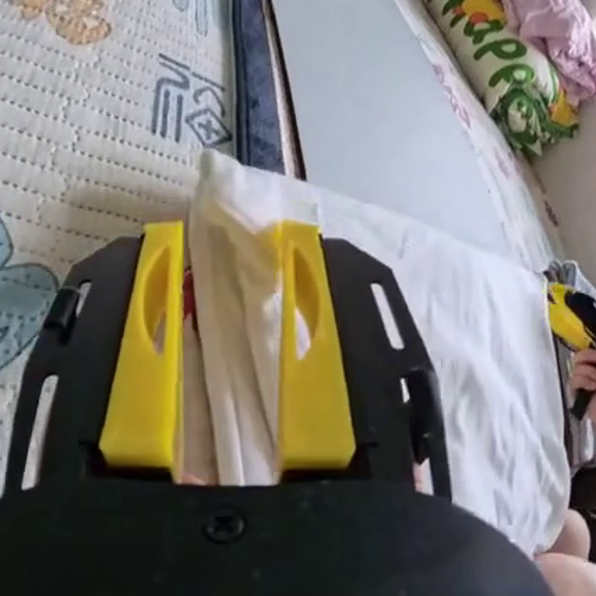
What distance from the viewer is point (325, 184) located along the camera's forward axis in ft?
1.293

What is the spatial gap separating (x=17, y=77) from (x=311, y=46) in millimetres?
426

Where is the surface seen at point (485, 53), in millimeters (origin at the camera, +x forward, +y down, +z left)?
(1647, -1172, -1012)

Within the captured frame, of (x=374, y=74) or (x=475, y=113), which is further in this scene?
(x=475, y=113)

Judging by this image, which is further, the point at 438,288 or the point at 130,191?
the point at 438,288

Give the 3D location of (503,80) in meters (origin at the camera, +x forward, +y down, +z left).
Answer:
(1.632, -1.008, -1.069)

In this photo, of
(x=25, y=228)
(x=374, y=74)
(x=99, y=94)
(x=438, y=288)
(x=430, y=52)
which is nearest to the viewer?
(x=25, y=228)

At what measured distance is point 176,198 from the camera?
0.289 metres

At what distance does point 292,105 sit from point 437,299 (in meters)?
0.273

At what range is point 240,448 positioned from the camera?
9.99 inches

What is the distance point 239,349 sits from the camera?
0.268 meters

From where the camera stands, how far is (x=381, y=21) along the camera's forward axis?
854 millimetres

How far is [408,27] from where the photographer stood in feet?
3.457

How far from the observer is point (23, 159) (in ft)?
0.683

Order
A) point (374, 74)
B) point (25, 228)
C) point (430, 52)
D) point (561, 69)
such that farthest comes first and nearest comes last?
1. point (561, 69)
2. point (430, 52)
3. point (374, 74)
4. point (25, 228)

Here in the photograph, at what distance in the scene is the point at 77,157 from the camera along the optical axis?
0.775 ft

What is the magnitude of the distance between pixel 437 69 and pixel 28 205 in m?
1.407

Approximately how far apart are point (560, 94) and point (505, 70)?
20.96 inches

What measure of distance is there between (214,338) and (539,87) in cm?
220.3

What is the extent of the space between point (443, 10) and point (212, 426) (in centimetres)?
247.0

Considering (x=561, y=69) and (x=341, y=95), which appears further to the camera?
(x=561, y=69)

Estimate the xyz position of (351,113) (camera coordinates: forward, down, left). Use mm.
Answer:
(492, -244, -78)

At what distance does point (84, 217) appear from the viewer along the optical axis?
234 millimetres
